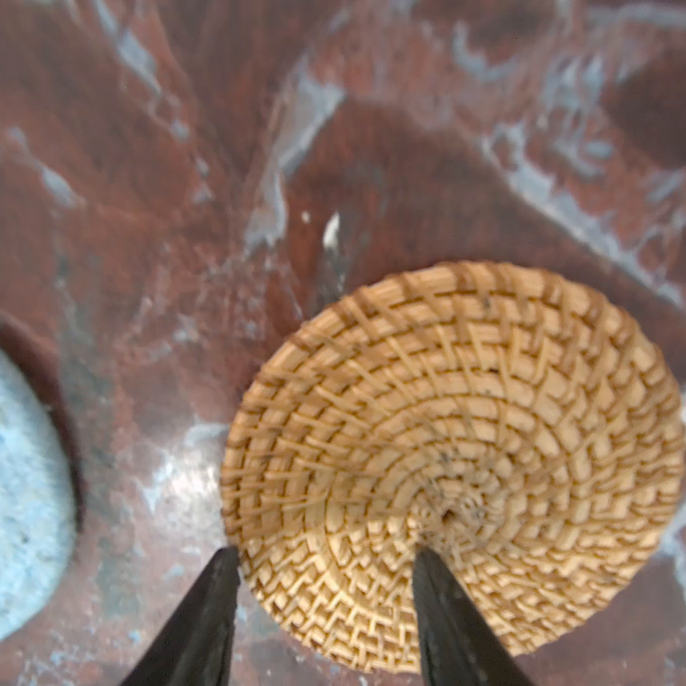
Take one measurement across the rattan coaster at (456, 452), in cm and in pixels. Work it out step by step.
Physical size ≈ 10.2 cm
Edge pixels: (223, 500), (683, 426)
Apparent size = √((683 - 223)² + (500 - 426)²) = 466 px
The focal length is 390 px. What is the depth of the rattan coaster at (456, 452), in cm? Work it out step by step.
Distance from the camera = focal length × physical size / apparent size = 390 × 10.2 / 466 = 8.5 cm
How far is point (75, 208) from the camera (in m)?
0.072
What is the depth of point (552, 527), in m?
0.093
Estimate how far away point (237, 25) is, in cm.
6.4
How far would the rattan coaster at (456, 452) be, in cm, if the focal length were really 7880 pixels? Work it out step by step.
Distance from the camera = focal length × physical size / apparent size = 7880 × 10.2 / 466 = 172.5 cm
